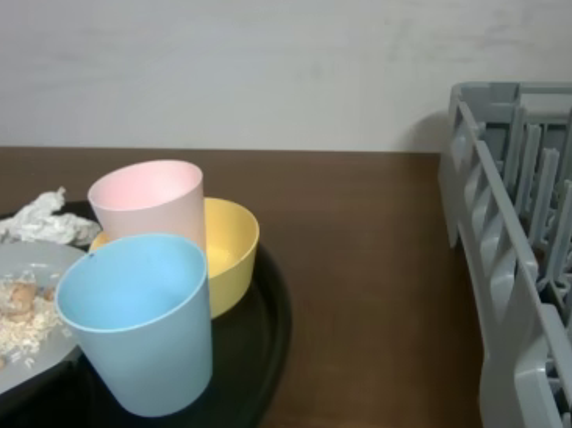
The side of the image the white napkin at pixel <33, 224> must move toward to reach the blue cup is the right.
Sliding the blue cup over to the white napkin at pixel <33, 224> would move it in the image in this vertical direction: up.
